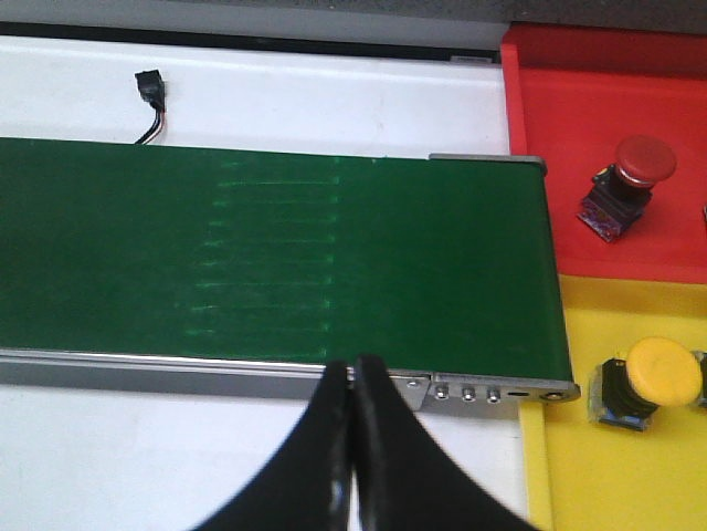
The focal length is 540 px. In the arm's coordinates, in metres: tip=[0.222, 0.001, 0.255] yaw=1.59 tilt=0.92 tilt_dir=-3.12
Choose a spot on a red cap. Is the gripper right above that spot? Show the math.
Red cap: at (646, 160)
Going straight down, the gripper lands at: (369, 528)
Offset right in the image ~ 0.185 m
Offset up in the image ~ 0.200 m
Image right, in the arm's axes = (cos(yaw), sin(yaw)) = (cos(1.59), sin(1.59)) = (-0.019, 1.000)
Image up, in the arm's axes = (-sin(yaw), cos(yaw)) = (-1.000, -0.019)
Move = offset right * image right + offset up * image up = 0.185 * (-0.019, 1.000) + 0.200 * (-1.000, -0.019) = (-0.204, 0.181) m
Goal = tip + move = (0.222, 0.001) + (-0.204, 0.181) = (0.018, 0.182) m
Length of the move = sqrt((-0.204)**2 + 0.181**2) = 0.273 m
Lined up (within 0.02 m)? 0.273 >= 0.02, so no
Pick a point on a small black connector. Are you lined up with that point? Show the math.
Small black connector: at (150, 85)
Going straight down, the gripper lands at: (369, 528)
Offset right in the image ~ -0.179 m
Offset up in the image ~ 0.346 m
Image right, in the arm's axes = (cos(yaw), sin(yaw)) = (cos(1.59), sin(1.59)) = (-0.019, 1.000)
Image up, in the arm's axes = (-sin(yaw), cos(yaw)) = (-1.000, -0.019)
Move = offset right * image right + offset up * image up = -0.179 * (-0.019, 1.000) + 0.346 * (-1.000, -0.019) = (-0.343, -0.186) m
Goal = tip + move = (0.222, 0.001) + (-0.343, -0.186) = (-0.121, -0.185) m
Length of the move = sqrt((-0.343)**2 + (-0.186)**2) = 0.390 m
Lined up (within 0.02 m)? 0.390 >= 0.02, so no
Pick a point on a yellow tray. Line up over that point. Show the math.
Yellow tray: at (598, 478)
Going straight down, the gripper lands at: (369, 528)
Offset right in the image ~ 0.137 m
Offset up in the image ~ 0.024 m
Image right, in the arm's axes = (cos(yaw), sin(yaw)) = (cos(1.59), sin(1.59)) = (-0.019, 1.000)
Image up, in the arm's axes = (-sin(yaw), cos(yaw)) = (-1.000, -0.019)
Move = offset right * image right + offset up * image up = 0.137 * (-0.019, 1.000) + 0.024 * (-1.000, -0.019) = (-0.027, 0.137) m
Goal = tip + move = (0.222, 0.001) + (-0.027, 0.137) = (0.195, 0.138) m
Length of the move = sqrt((-0.027)**2 + 0.137**2) = 0.140 m
Lined up before the move (within 0.02 m)? 0.140 >= 0.02, so no
